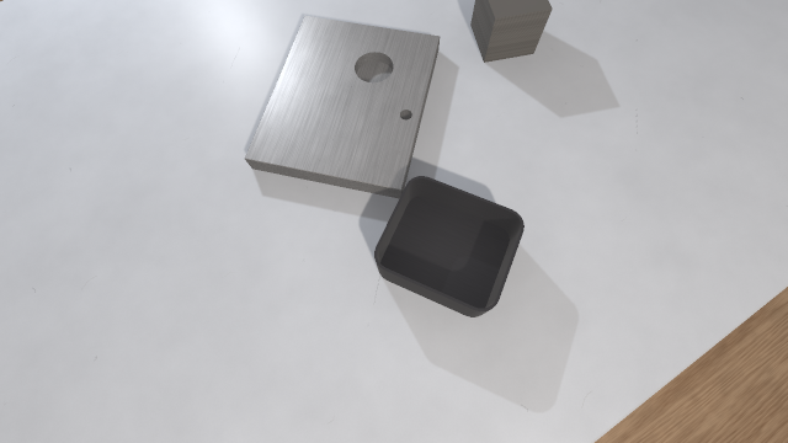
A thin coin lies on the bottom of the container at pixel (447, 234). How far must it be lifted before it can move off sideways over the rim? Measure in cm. 3.1
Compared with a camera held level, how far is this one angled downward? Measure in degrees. 69
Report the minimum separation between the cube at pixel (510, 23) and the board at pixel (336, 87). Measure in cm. 3.7
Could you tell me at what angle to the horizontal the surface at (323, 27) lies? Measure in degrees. 0
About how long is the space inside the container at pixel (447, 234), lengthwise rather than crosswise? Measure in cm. 8.2
